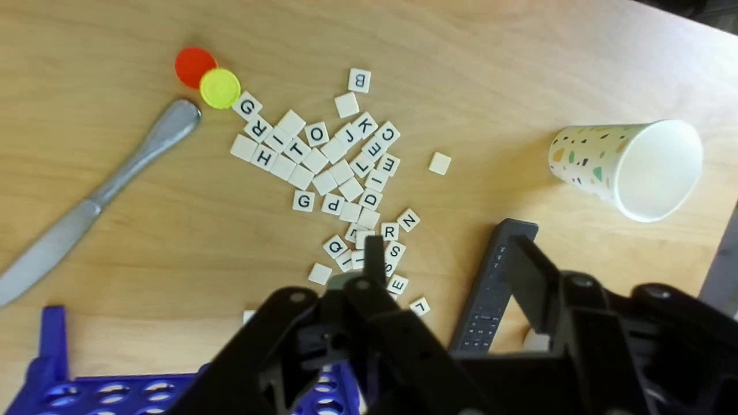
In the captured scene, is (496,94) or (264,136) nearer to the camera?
(264,136)

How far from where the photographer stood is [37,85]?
0.331 meters

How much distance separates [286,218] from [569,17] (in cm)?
33.9

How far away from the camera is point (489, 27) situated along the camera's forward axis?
40.0cm

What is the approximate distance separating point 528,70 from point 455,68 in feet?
0.257

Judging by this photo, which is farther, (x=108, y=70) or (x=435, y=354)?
(x=108, y=70)

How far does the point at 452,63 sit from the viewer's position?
401 millimetres

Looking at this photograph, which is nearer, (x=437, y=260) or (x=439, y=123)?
(x=439, y=123)

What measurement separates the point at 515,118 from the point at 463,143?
0.199 ft

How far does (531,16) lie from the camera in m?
0.406

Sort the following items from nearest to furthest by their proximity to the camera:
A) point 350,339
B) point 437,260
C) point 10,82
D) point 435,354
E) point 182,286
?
point 435,354 → point 350,339 → point 10,82 → point 182,286 → point 437,260

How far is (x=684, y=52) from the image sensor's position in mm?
456

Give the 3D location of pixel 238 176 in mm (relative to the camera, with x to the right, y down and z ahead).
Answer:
(-122, -32, 387)

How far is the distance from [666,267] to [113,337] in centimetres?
63.9

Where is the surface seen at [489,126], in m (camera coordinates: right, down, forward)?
(0.119, -0.085, 0.429)

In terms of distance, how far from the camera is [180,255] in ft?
1.298

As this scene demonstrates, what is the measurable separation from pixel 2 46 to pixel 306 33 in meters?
0.228

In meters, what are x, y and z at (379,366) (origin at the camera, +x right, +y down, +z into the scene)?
(0.002, 0.037, 0.101)

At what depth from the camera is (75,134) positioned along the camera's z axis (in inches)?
13.64

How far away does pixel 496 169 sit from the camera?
445mm

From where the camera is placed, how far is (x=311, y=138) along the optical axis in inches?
15.32

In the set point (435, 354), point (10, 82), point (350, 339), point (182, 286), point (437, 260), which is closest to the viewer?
point (435, 354)

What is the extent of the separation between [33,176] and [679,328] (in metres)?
0.434
